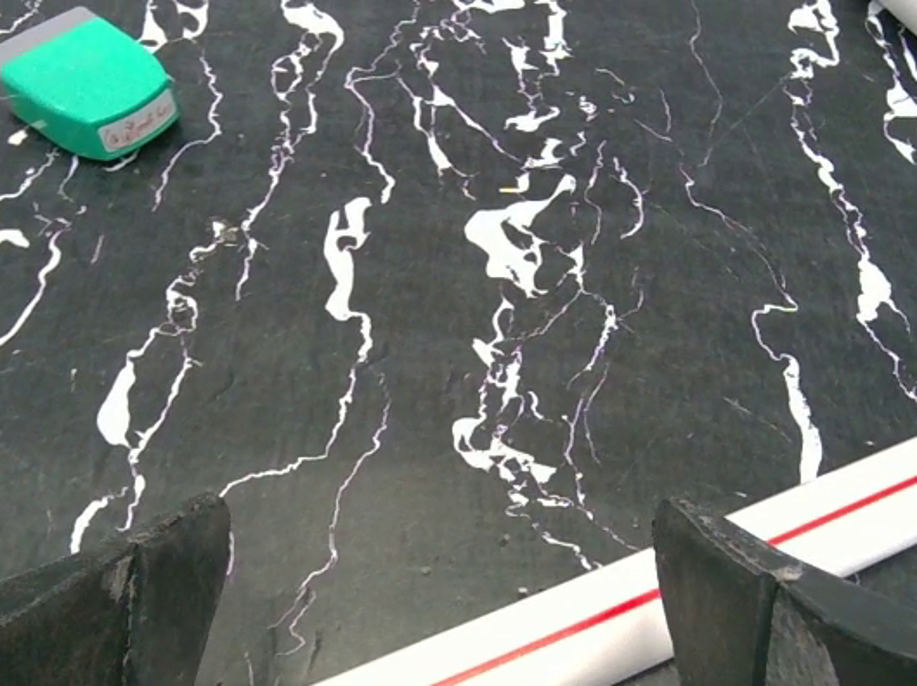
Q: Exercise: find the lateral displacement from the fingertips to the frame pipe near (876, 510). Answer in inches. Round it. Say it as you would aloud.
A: right by four inches
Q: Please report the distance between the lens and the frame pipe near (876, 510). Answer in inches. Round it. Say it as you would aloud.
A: seven inches
